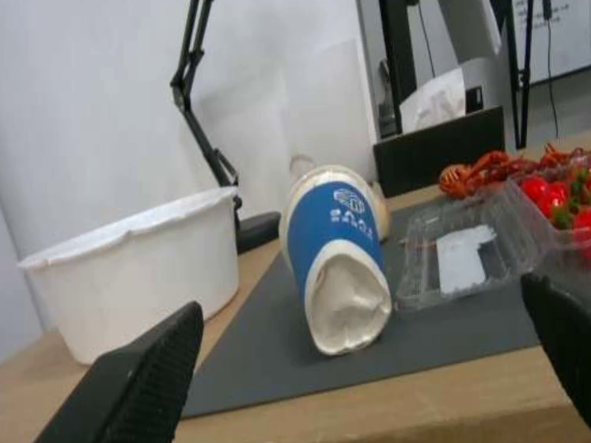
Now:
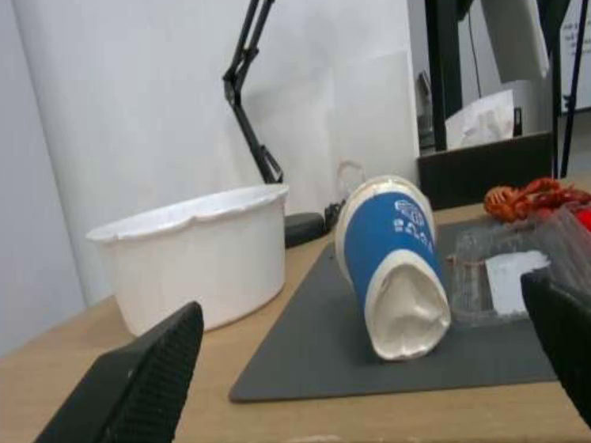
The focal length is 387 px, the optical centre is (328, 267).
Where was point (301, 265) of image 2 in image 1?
[258, 267]
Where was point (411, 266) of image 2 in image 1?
[345, 255]
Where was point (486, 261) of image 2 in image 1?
[437, 241]
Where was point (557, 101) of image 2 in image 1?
[514, 76]
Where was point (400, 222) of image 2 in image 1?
[337, 212]
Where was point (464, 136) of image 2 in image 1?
[418, 118]
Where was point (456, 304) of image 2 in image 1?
[403, 289]
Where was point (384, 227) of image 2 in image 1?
[323, 218]
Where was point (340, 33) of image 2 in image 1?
[289, 27]
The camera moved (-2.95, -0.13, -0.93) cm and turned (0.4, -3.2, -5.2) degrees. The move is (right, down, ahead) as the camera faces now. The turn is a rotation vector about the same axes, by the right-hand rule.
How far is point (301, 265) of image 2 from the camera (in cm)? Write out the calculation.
Match in image 1: (258, 267)
Lens distortion: small
Without the rotation = (258, 267) rotated by (-0.4, 3.2, 5.2) degrees = (280, 264)
Parallax in x = 280 - 301 = -21 px
Pixels from centre = 280 - 328 = -48 px
Depth = (focal length * move right - pixels from centre * move ahead) / parallax = (387 * (-2.95) - (-48) * (-0.93)) / (-21) = (-1141.65 - 44.64) / (-21) = -1186.29 / (-21) = 56.5 cm
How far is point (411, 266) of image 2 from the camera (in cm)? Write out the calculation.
Match in image 1: (345, 255)
Lens distortion: small
Without the rotation = (345, 255) rotated by (-0.4, 3.2, 5.2) degrees = (368, 260)
Parallax in x = 368 - 411 = -43 px
Pixels from centre = 368 - 328 = 40 px
Depth = (focal length * move right - pixels from centre * move ahead) / parallax = (387 * (-2.95) - 40 * (-0.93)) / (-43) = (-1141.65 - (-37.2)) / (-43) = -1104.45 / (-43) = 25.7 cm
